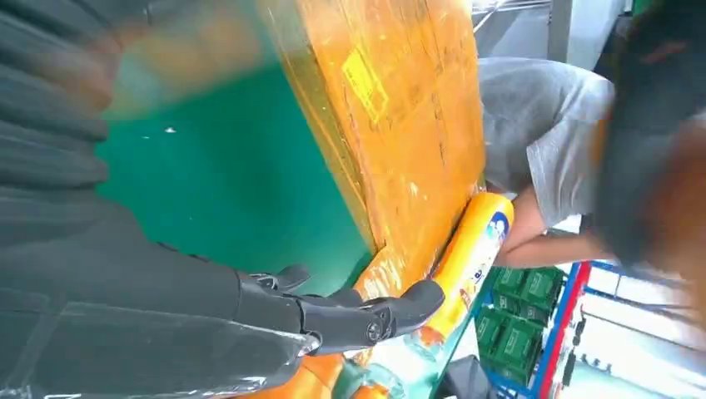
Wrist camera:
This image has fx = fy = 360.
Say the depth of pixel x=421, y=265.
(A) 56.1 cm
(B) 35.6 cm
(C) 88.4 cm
A
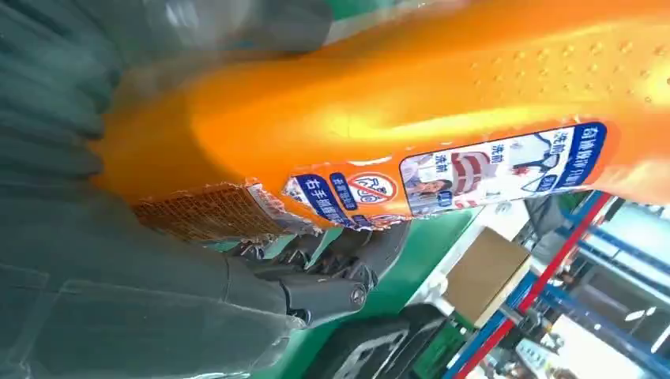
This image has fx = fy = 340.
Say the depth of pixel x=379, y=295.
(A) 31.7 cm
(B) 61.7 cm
B
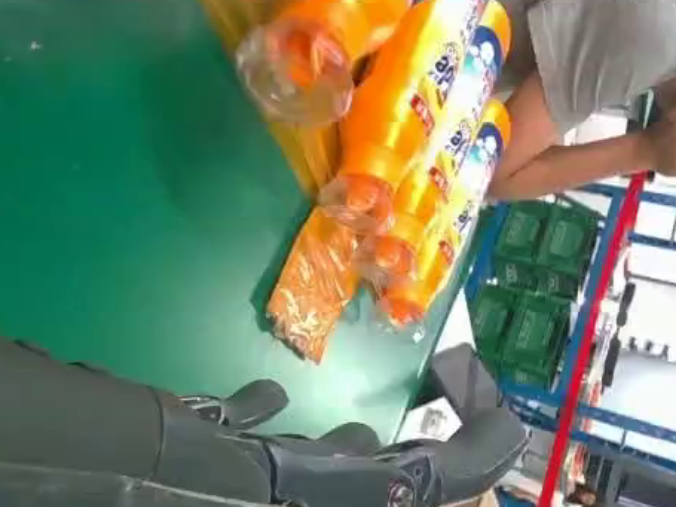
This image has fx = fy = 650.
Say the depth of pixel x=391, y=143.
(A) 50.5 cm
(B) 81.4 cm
A
